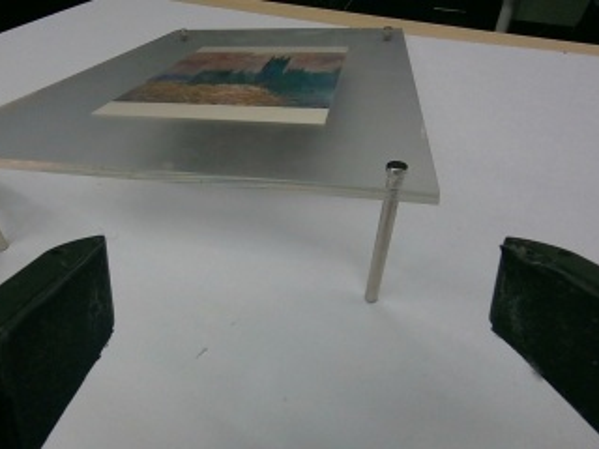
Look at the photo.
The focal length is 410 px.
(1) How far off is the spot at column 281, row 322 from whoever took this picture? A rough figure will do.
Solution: Approx. 188 mm.
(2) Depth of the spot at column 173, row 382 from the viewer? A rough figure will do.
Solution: Approx. 168 mm.
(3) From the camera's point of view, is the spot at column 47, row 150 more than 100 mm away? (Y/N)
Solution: Y.
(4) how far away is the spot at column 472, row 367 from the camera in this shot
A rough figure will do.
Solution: Approx. 173 mm.
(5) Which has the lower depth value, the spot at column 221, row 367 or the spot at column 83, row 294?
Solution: The spot at column 83, row 294.
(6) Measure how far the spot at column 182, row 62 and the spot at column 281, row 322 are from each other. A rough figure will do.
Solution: Approx. 216 mm.
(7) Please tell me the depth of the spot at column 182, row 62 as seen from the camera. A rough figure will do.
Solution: Approx. 299 mm.
